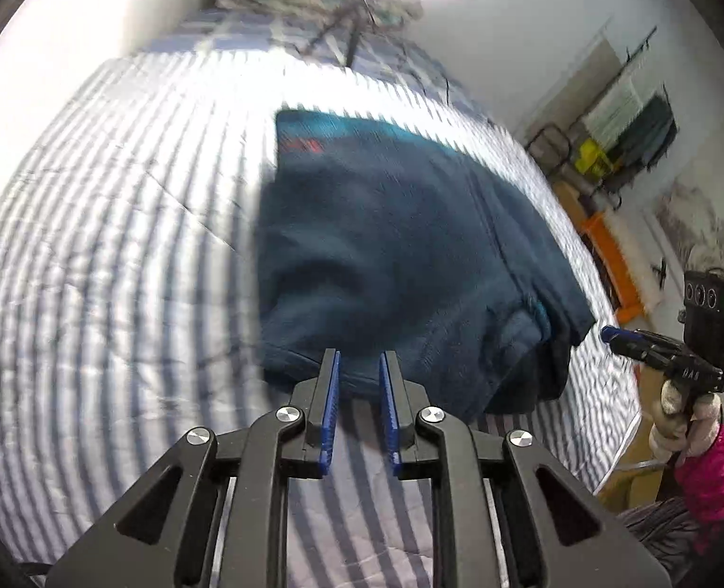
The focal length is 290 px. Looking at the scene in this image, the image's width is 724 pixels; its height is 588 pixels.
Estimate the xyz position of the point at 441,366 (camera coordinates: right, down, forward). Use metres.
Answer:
(0.042, 0.038, 0.146)

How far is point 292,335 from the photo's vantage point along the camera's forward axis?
5.45 inches

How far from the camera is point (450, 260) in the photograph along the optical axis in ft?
0.56

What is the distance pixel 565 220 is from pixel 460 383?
580 millimetres

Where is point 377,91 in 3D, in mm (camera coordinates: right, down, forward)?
(32, -377, 446)

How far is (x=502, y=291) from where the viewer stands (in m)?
0.17

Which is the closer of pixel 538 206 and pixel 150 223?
pixel 150 223

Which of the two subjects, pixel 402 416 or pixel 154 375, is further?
pixel 154 375

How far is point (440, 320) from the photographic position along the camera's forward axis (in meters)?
0.15

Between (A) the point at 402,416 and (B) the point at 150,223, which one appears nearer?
(A) the point at 402,416

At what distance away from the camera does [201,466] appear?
52 mm

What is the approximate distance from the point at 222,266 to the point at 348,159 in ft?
0.34

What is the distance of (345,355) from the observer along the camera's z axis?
0.14m

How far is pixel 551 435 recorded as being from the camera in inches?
9.20

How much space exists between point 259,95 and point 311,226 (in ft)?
0.90

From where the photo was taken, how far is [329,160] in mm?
167

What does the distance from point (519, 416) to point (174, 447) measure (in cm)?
26.7

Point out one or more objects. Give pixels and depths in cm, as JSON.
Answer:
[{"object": "dark blue fleece garment", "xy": [394, 250], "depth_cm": 15.8}, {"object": "striped bedspread", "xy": [119, 232], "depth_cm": 14.4}]
